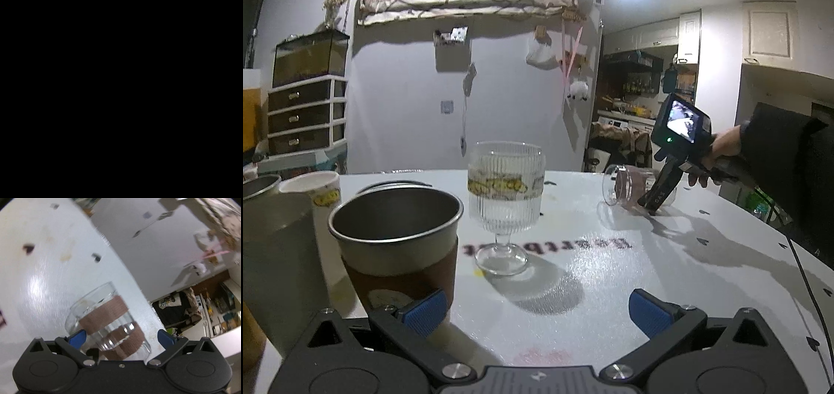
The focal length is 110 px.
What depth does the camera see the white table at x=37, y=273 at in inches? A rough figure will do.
roughly 6 inches

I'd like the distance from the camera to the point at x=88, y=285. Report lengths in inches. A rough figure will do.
roughly 9 inches

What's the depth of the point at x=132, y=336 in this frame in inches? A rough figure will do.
roughly 6 inches

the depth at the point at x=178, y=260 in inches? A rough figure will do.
roughly 30 inches

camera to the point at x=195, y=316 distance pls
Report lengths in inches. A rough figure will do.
roughly 38 inches

